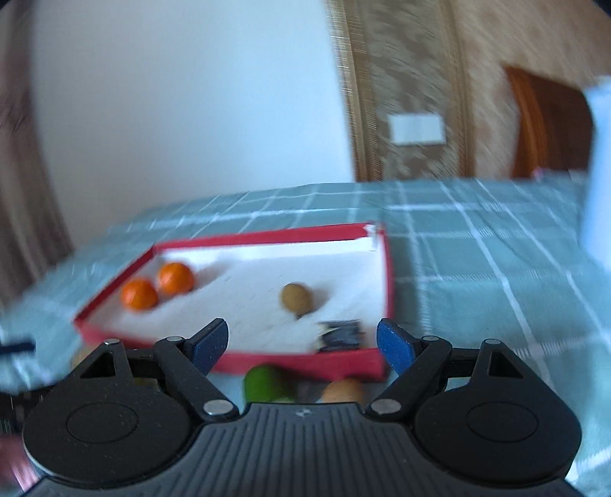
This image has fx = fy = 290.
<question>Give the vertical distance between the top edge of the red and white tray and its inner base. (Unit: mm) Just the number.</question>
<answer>32</answer>
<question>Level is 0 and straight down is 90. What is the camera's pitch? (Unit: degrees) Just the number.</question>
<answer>26</answer>
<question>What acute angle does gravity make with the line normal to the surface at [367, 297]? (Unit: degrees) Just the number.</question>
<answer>3</answer>
